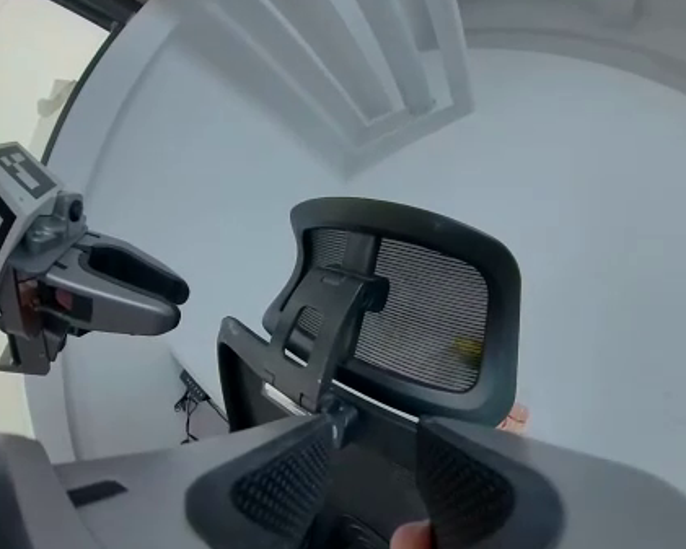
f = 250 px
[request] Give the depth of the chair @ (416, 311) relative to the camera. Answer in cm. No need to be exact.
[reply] 22 cm
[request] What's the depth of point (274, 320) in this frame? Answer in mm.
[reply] 329 mm
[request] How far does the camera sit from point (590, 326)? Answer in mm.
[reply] 527 mm
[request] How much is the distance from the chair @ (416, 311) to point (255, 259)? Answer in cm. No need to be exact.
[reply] 78 cm
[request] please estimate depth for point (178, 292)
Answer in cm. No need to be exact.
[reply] 22 cm
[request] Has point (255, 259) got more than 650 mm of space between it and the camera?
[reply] yes
